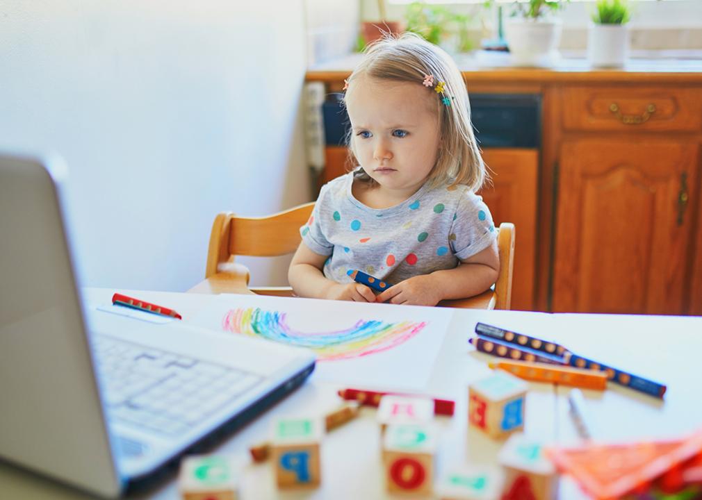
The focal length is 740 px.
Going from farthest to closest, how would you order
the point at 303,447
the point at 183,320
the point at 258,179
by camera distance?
1. the point at 258,179
2. the point at 183,320
3. the point at 303,447

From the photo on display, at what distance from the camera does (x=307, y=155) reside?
2.32 meters

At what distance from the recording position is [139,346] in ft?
2.35

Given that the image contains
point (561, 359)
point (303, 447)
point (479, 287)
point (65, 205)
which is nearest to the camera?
point (65, 205)

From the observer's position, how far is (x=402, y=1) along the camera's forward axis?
273cm

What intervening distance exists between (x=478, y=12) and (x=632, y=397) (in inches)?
87.1

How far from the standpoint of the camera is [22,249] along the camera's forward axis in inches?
18.4

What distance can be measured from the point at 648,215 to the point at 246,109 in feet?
3.80

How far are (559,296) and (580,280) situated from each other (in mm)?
81

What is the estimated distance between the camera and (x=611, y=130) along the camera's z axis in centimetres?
205

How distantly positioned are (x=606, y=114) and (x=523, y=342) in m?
1.47

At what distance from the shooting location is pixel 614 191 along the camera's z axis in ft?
6.88

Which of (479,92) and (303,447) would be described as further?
(479,92)

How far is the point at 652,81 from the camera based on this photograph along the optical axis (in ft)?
6.52

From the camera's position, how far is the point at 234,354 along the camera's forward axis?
0.70m

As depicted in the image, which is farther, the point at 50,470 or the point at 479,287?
the point at 479,287

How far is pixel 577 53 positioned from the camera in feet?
8.39

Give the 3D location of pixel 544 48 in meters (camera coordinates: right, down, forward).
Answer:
(0.55, -0.58, 2.12)

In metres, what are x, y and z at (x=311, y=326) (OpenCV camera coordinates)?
(-0.04, 0.09, 0.85)

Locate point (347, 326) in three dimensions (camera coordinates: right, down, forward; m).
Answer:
(0.00, 0.09, 0.84)

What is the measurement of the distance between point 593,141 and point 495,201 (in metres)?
0.32

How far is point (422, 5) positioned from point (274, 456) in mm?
2168
